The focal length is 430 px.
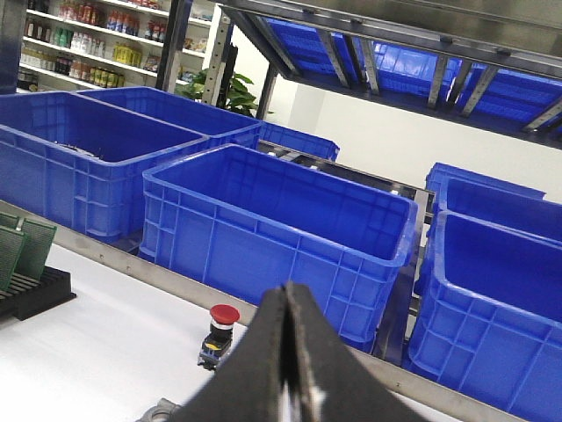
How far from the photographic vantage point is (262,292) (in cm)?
67.2

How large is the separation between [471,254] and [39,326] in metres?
0.738

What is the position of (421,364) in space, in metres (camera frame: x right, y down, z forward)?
(0.199, 0.228, 0.608)

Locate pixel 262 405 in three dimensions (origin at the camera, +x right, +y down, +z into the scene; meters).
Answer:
(-0.002, 0.030, 0.065)

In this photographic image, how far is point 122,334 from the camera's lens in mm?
582

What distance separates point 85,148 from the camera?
1101 mm

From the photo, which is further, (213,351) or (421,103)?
(421,103)

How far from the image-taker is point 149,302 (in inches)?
26.56

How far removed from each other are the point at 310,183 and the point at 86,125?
1.938 feet

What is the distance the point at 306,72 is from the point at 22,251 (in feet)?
6.849

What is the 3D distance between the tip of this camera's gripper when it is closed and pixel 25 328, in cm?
54.6

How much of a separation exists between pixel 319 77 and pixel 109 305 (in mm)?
2050

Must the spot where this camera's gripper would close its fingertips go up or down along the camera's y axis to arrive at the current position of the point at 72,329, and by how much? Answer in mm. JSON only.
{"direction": "down", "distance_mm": 134}

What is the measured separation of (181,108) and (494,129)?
165.1 centimetres

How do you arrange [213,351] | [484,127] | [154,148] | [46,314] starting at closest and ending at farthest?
[213,351] < [46,314] < [154,148] < [484,127]

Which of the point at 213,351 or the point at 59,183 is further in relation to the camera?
the point at 59,183

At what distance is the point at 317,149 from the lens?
224.5 cm

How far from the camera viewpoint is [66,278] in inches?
24.37

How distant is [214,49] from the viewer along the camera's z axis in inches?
71.04

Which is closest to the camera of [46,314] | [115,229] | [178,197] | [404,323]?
[46,314]

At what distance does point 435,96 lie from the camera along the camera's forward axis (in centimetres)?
201.7

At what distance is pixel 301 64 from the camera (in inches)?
92.44

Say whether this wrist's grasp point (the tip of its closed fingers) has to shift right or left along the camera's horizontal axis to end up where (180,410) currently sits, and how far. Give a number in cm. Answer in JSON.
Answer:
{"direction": "left", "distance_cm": 1.8}

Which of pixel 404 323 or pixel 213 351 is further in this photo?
pixel 404 323

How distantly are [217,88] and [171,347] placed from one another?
1.457 m

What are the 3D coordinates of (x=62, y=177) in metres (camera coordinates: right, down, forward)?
(-0.370, -0.041, 0.748)

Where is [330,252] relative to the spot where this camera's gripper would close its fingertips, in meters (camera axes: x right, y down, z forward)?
(0.070, 0.041, 0.489)
